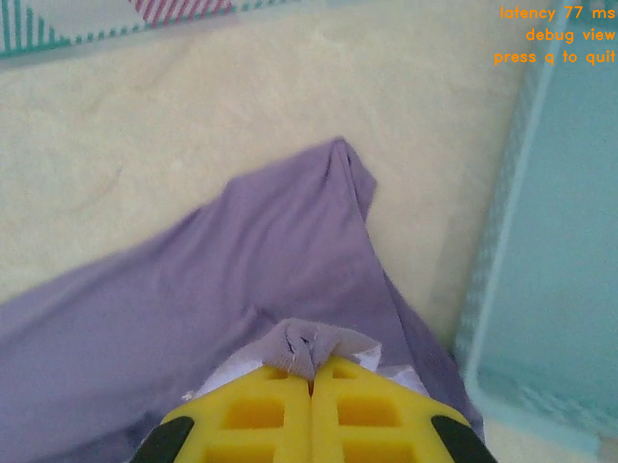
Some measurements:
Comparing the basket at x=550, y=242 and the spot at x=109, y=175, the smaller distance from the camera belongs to the basket at x=550, y=242.
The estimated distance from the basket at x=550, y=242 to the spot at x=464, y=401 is 12.7 cm.
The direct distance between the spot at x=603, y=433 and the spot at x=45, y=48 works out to 53.1 cm.
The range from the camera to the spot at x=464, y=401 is 25.4 cm.
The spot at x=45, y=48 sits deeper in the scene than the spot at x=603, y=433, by 18.8 cm.
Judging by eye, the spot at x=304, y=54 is 32.3 cm from the camera.
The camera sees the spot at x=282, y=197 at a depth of 30.5 cm.
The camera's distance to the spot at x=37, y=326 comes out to 32.3 cm.
